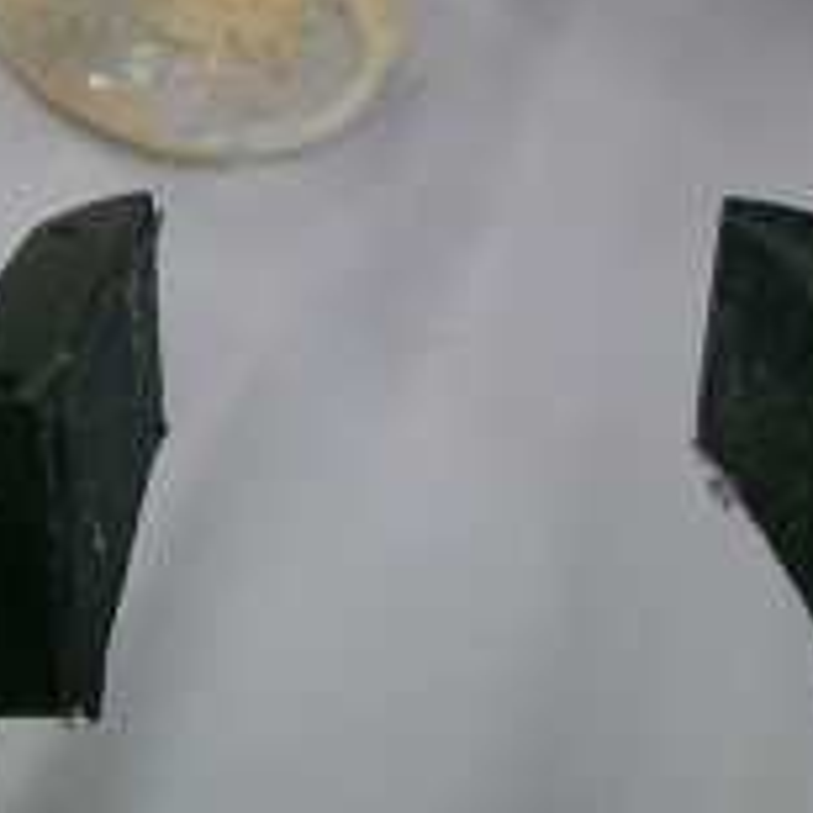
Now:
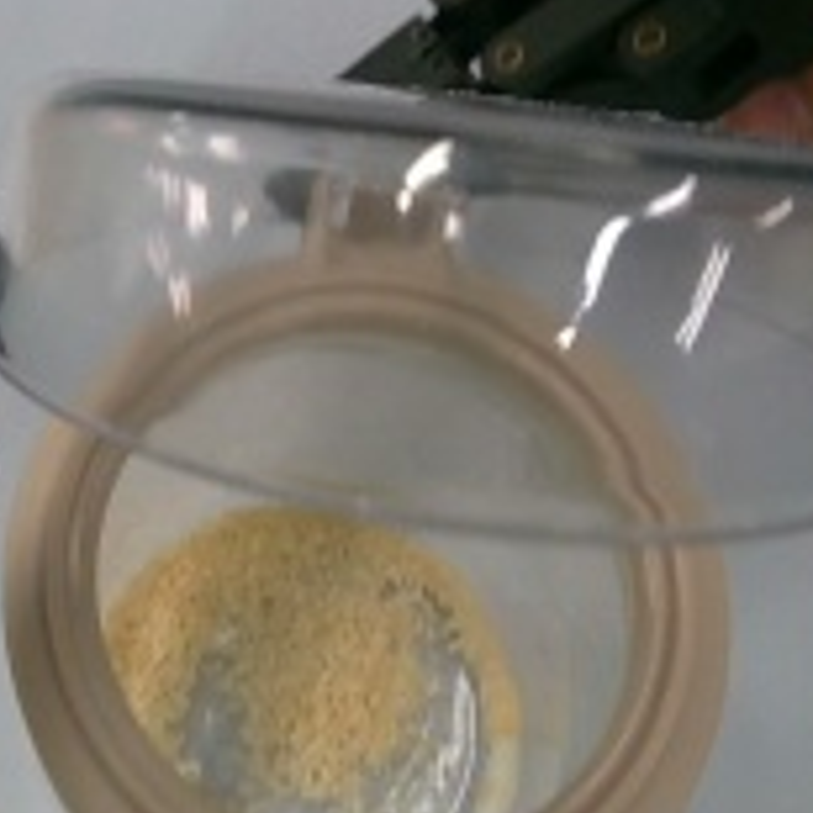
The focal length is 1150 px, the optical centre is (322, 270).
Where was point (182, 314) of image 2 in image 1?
out of view
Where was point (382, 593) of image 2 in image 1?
out of view
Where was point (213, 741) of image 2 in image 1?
out of view
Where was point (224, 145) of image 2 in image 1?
out of view
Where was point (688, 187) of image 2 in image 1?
out of view
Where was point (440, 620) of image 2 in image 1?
out of view
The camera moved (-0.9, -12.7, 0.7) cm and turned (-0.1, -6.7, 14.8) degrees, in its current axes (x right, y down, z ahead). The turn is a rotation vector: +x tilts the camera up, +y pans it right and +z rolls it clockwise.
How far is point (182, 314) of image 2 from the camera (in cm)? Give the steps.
Match in image 1: out of view, so can't triangulate
Estimated depth ≈ 9.2 cm
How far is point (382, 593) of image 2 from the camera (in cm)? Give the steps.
Match in image 1: out of view, so can't triangulate
Estimated depth ≈ 21.6 cm
